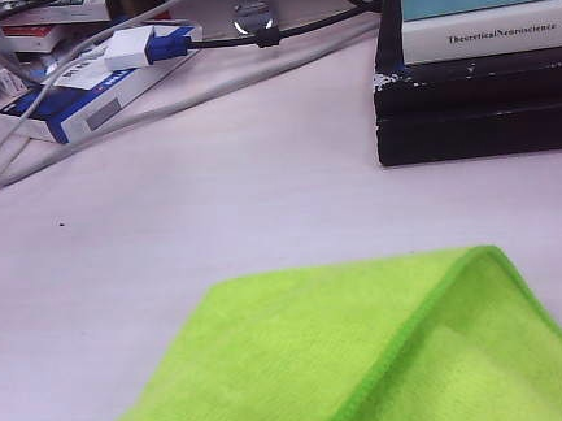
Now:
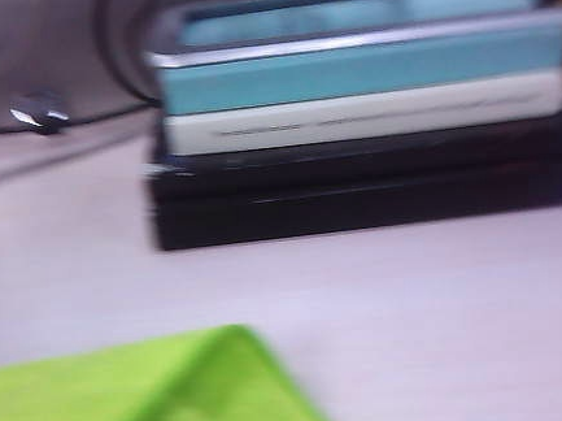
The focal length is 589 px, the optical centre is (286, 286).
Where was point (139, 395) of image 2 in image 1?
[407, 310]
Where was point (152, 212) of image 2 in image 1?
[380, 125]
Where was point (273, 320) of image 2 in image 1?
[512, 242]
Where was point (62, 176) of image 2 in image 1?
[282, 88]
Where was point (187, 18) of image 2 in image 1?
out of view
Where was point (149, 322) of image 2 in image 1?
[382, 238]
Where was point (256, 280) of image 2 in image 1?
[491, 198]
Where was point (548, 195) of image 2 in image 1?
out of view
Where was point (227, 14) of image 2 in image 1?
out of view
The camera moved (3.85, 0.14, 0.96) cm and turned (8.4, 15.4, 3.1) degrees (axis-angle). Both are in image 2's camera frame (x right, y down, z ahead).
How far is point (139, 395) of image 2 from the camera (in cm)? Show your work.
Match in image 1: (407, 310)
Lens distortion: small
Corrected for the turn = (407, 310) rotated by (-8.4, -15.4, -3.1) degrees = (251, 395)
Disparity in x = 251 - 139 = 112 px
Pixels from centre = 251 - 286 = -35 px
Depth = (focal length × move right - pixels from centre × move ahead) / disparity = (589 × 3.85 - (-35) × 0.96) / 112 = (2267.65 - (-33.6)) / 112 = 2301.25 / 112 = 20.5 cm
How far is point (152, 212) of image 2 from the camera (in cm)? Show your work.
Match in image 1: (380, 125)
Lens distortion: small
Corrected for the turn = (380, 125) rotated by (-8.4, -15.4, -3.1) degrees = (214, 215)
Disparity in x = 214 - 152 = 62 px
Pixels from centre = 214 - 286 = -72 px
Depth = (focal length × move right - pixels from centre × move ahead) / disparity = (589 × 3.85 - (-72) × 0.96) / 62 = (2267.65 - (-69.12)) / 62 = 2336.77 / 62 = 37.7 cm
